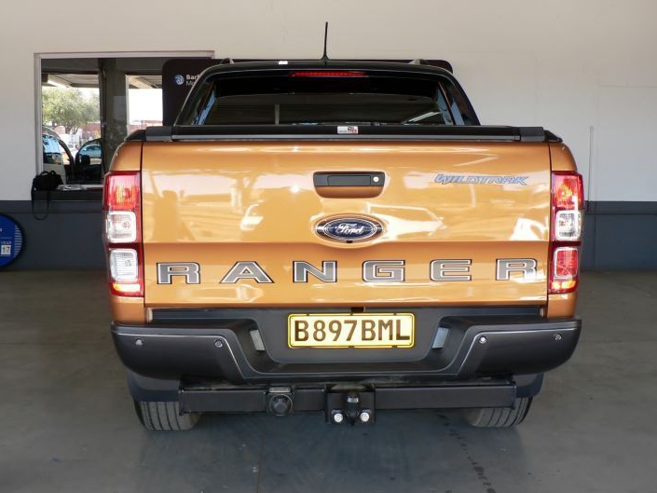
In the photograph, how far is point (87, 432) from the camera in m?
3.51

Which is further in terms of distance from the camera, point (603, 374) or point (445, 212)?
point (603, 374)

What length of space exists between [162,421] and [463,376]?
1454 millimetres

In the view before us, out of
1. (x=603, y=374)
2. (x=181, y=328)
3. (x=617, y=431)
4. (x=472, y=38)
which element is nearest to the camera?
(x=181, y=328)

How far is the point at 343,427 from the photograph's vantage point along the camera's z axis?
354 cm

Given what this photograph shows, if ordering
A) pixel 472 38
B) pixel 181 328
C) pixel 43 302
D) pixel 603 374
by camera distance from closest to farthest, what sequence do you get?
pixel 181 328
pixel 603 374
pixel 43 302
pixel 472 38

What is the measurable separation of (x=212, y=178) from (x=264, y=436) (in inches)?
56.6

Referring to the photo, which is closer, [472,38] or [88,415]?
[88,415]

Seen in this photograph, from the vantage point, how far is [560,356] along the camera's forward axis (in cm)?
262

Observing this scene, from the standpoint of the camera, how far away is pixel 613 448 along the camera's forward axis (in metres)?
3.32

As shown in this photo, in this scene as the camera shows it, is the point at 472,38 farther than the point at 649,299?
Yes

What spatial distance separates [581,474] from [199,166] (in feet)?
6.43

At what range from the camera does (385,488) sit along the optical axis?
9.42ft

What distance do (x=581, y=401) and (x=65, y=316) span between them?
4032 mm

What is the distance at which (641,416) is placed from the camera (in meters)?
3.74

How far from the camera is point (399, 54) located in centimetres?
813

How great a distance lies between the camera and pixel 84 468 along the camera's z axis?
3.09 m

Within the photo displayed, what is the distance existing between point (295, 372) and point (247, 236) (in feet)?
1.62

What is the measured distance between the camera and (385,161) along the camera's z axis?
101 inches

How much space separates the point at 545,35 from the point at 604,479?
6.31 metres

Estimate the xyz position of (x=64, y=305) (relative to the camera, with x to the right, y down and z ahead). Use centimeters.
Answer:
(-229, 51, 643)

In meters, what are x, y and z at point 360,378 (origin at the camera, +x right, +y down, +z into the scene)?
(0.11, 0.46, 2.57)

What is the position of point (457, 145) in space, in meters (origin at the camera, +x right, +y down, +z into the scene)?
(0.45, -0.35, 2.58)
